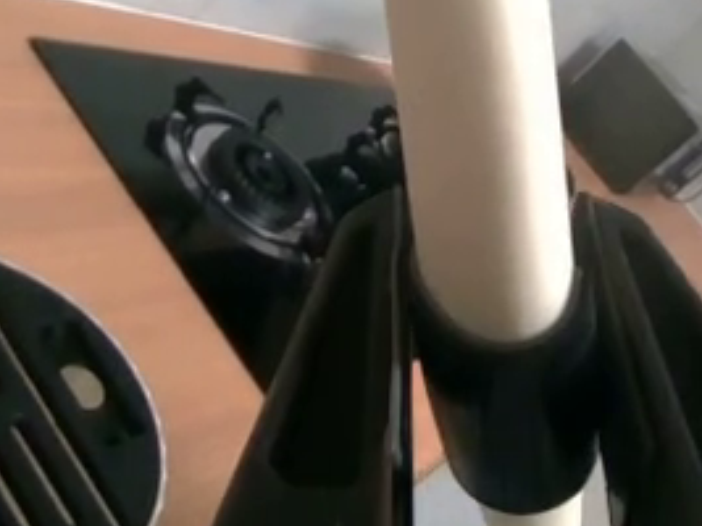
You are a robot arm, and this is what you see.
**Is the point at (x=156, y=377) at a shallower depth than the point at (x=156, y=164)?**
yes

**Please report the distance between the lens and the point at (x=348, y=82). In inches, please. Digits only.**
48.6

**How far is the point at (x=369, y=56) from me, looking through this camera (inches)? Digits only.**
53.1

